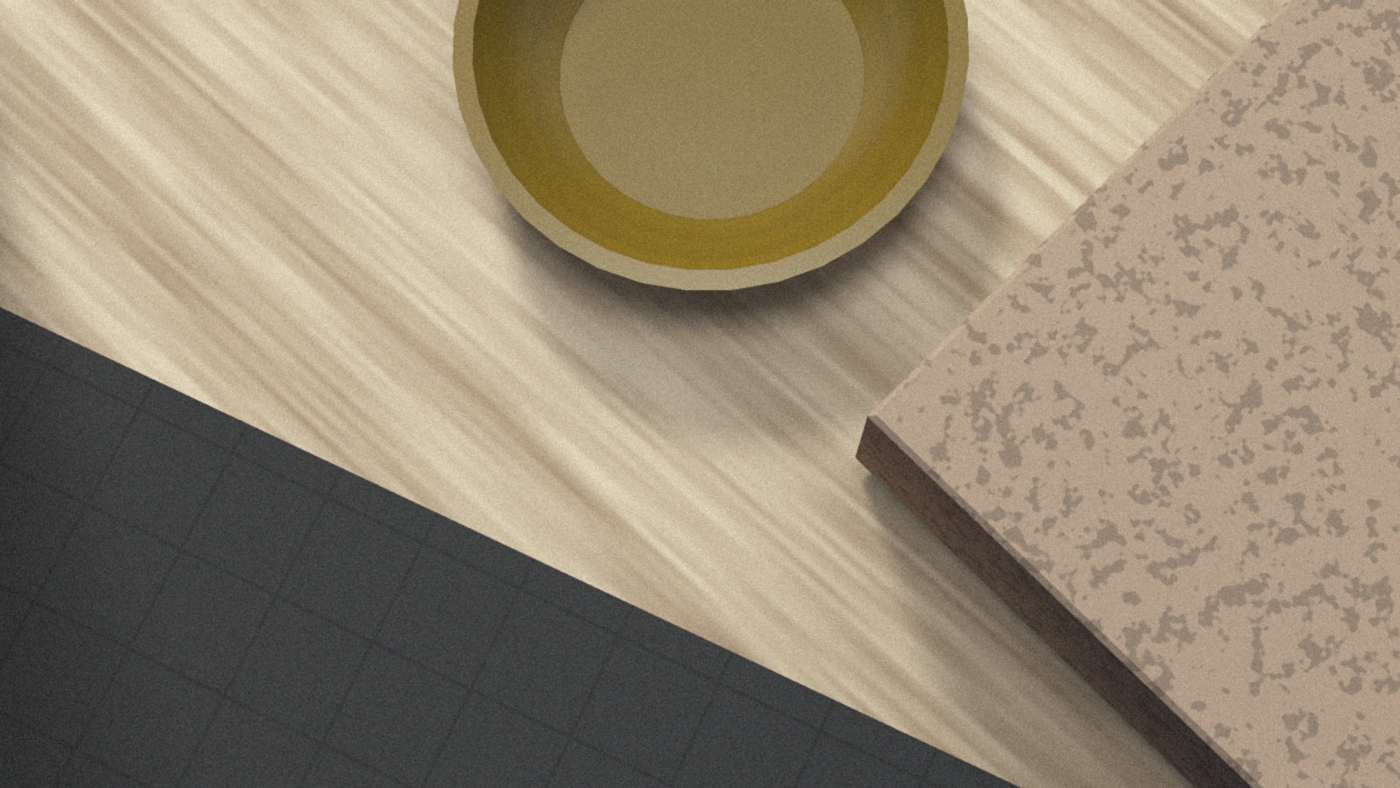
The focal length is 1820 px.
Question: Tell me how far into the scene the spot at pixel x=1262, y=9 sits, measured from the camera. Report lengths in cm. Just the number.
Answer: 28.6

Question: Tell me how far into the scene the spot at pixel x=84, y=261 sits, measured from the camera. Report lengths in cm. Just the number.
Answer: 28.3

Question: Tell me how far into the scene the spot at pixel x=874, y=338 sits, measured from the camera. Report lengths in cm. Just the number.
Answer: 27.6

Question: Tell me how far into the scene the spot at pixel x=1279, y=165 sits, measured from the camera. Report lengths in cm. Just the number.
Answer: 24.6

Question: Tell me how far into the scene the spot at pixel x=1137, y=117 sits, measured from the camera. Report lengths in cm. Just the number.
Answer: 28.3

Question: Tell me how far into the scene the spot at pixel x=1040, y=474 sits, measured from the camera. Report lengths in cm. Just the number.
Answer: 23.7

